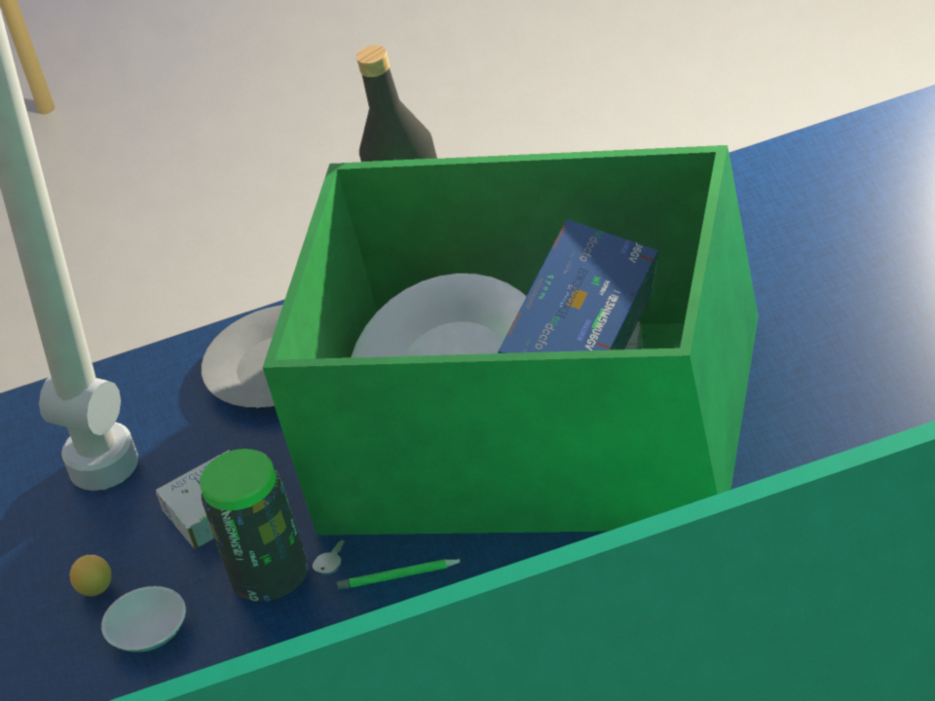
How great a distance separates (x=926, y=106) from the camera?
3.265m

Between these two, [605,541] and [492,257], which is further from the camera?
[492,257]

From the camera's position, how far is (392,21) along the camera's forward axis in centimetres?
486.2

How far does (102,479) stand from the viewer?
120.02 inches

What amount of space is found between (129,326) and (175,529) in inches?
56.80

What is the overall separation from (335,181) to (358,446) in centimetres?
30.0

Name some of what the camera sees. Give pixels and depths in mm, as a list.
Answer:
- jar [252,525]: 2824 mm
- key [328,561]: 2916 mm

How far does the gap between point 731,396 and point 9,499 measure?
0.743 m

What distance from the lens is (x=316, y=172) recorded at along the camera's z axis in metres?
4.600

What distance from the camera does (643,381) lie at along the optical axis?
273.7 centimetres

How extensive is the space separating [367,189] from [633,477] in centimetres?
42.8

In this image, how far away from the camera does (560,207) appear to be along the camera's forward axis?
299.9 cm

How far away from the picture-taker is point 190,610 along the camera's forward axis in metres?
2.907

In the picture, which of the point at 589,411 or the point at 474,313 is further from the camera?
the point at 474,313

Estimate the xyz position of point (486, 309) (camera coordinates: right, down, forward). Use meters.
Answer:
(0.019, -0.040, 2.977)

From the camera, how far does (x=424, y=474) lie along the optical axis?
9.410 feet

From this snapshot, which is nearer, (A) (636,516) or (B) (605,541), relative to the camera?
(B) (605,541)

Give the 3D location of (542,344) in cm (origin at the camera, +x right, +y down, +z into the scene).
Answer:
(6.9, -0.6, 284.0)
